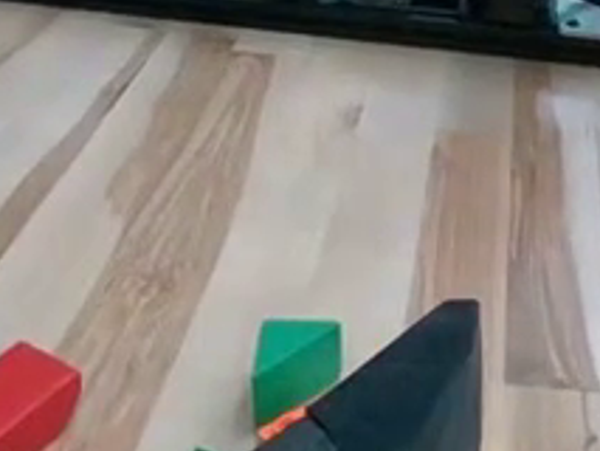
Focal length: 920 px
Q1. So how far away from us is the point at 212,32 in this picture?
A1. 61.4 cm

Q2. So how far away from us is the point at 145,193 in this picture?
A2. 47.3 cm

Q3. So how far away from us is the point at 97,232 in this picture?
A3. 45.0 cm

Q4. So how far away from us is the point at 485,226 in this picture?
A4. 44.8 cm

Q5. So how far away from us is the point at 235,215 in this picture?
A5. 45.8 cm

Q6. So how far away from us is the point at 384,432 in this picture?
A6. 7.2 cm

